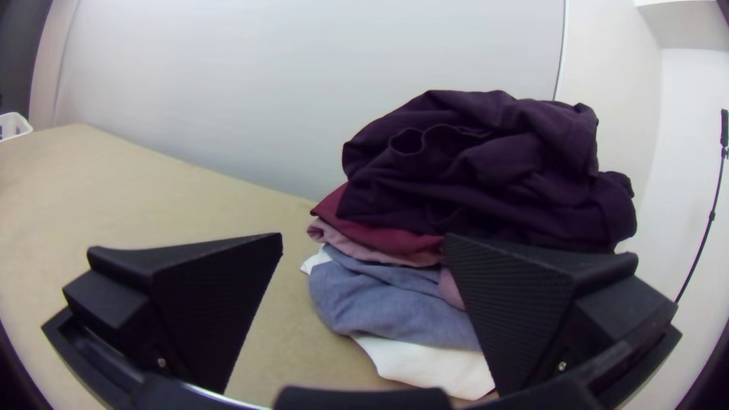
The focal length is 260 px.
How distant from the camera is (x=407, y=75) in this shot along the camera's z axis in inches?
22.67

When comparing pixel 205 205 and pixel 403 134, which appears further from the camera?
pixel 205 205

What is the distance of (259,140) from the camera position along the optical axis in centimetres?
58.0

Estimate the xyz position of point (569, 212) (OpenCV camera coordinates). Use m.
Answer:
(0.132, 0.025, 0.129)

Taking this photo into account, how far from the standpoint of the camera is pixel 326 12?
1.707ft

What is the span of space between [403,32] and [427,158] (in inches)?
18.85

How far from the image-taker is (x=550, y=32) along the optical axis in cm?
56.4

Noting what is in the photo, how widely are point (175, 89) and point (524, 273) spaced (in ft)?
2.483

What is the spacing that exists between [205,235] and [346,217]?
0.204 meters

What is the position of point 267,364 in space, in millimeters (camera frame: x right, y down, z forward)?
(-81, 157, 162)

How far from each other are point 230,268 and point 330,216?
22.0cm

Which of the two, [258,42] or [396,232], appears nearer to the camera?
[396,232]

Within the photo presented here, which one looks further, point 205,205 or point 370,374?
point 205,205

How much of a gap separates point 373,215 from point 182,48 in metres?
0.662

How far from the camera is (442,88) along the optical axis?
59.1cm

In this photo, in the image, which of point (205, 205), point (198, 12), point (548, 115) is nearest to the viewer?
point (548, 115)

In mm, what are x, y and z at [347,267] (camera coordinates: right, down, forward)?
(-19, 98, 260)

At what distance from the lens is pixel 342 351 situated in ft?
0.663

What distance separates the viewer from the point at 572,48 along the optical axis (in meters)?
0.574

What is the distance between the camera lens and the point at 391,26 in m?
0.541

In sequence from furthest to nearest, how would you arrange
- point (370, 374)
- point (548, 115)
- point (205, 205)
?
point (205, 205) > point (370, 374) > point (548, 115)

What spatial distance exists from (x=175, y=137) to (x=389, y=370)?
697 millimetres

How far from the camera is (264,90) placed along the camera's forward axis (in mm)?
554
